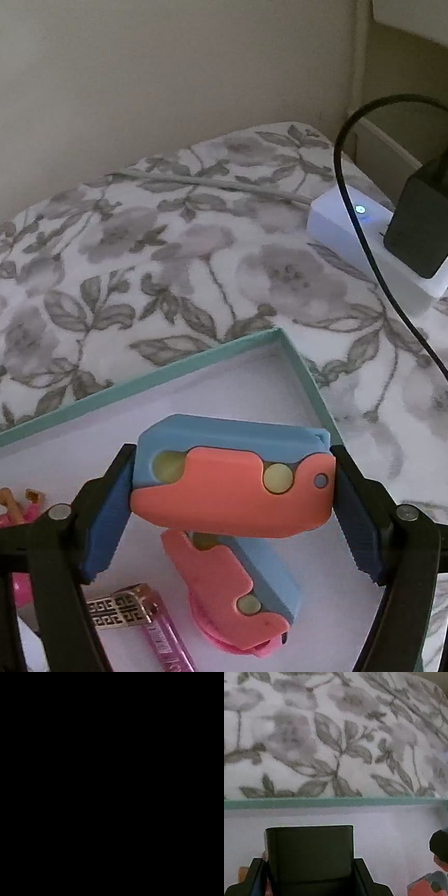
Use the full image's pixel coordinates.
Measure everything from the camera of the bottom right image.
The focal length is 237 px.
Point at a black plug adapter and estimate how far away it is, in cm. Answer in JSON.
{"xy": [311, 879], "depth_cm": 10.1}
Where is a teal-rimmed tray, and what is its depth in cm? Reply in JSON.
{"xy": [307, 805], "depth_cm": 19.2}
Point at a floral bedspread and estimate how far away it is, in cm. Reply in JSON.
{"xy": [230, 725], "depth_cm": 21.7}
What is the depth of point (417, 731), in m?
0.308
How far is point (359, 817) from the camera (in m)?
0.222
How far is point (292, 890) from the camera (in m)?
0.100
